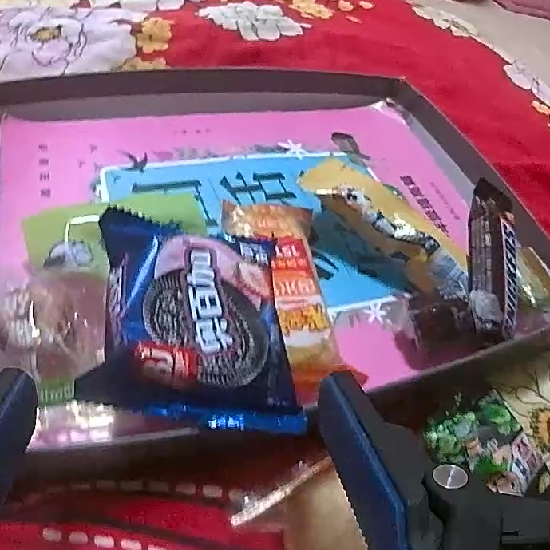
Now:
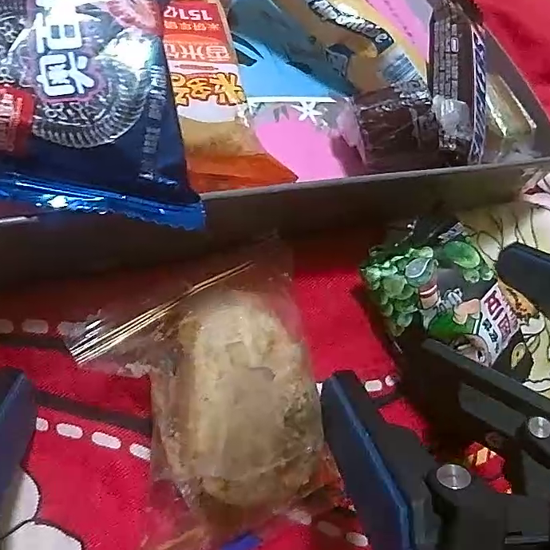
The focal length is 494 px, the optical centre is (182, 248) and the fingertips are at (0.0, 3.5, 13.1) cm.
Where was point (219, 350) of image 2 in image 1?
[325, 512]
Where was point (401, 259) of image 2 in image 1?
[451, 422]
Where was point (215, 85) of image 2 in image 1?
[307, 316]
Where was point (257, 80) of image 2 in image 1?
[335, 291]
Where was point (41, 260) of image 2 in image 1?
[194, 450]
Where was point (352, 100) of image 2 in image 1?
[409, 300]
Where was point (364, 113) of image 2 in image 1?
[417, 316]
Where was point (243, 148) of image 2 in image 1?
[329, 365]
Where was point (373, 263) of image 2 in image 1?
[430, 428]
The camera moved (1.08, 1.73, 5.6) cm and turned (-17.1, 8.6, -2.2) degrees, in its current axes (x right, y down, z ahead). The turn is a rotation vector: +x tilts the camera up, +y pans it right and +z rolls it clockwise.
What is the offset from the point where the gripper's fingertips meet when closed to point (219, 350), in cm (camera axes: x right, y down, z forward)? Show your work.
Same point in image 1: (325, 512)
Lens distortion: too large to triangulate
Depth ≈ 10.8 cm
Right of the camera = (x - centre x) · depth / focal length = (219 - 182) · 10.8 / 494 = 0.8 cm
Down from the camera = (y - centre y) · depth / focal length = (350 - 248) · 10.8 / 494 = 2.2 cm
Offset = (right, down, depth) - fingertips = (0.8, 2.2, 10.8) - (0.0, 3.5, 13.1) = (0.8, -1.3, -2.3) cm
Between the fingers? maybe
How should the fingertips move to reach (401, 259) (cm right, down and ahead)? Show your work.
Same point in image 1: (451, 422)
Lens distortion: too large to triangulate
Depth ≈ 14.0 cm
Right of the camera ≈ 6.7 cm
Down from the camera ≈ 0.3 cm
Offset = (right, down, depth) - fingertips = (6.7, 0.3, 14.0) - (0.0, 3.5, 13.1) = (6.7, -3.2, 0.9) cm
Between the fingers? no
